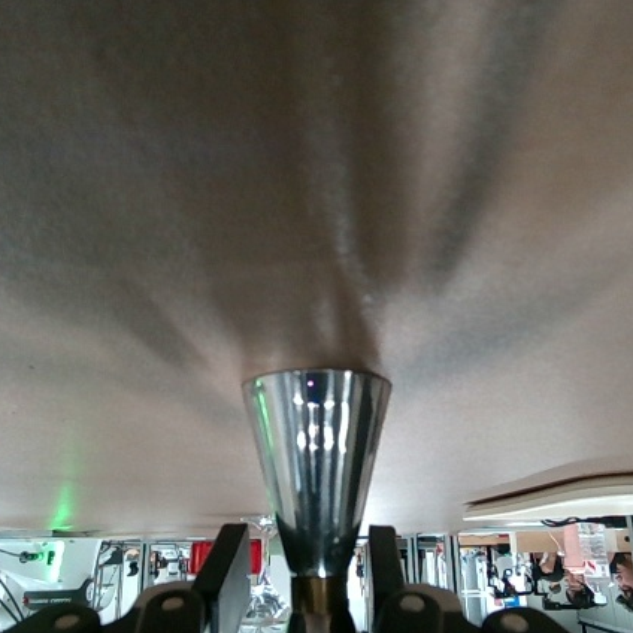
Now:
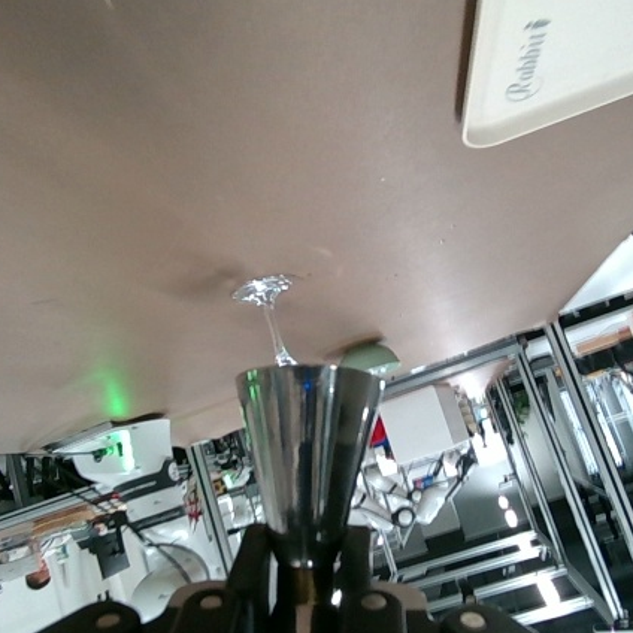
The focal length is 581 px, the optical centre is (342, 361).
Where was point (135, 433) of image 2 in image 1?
[69, 546]
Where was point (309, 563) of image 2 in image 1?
moved
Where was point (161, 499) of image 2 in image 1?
hidden
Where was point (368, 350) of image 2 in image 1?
hidden
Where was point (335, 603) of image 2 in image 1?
moved
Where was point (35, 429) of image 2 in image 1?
out of view
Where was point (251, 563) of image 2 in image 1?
on the gripper
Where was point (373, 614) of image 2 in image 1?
on the gripper
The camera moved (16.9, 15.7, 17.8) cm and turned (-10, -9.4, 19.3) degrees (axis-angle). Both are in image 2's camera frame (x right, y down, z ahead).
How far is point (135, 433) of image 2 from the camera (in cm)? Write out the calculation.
Same point in image 1: (69, 546)
Lens distortion: small
With the camera's turn undone = (69, 546) rotated by (10, 9.4, -19.3) degrees = (238, 490)
Disparity in x = 238 − 135 = 103 px
Pixels from centre = 238 − 342 = -104 px
Depth = (focal length × move right − pixels from centre × move ahead) / disparity = (581 × 16.9 − (-104) × 17.8) / 103 = (9818.9 − (-1851.2)) / 103 = 11670.1 / 103 = 113.3 cm
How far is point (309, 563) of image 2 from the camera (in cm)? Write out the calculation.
Same point in image 1: it moved, so can't triangulate
Depth by eye ≈ 13.9 cm
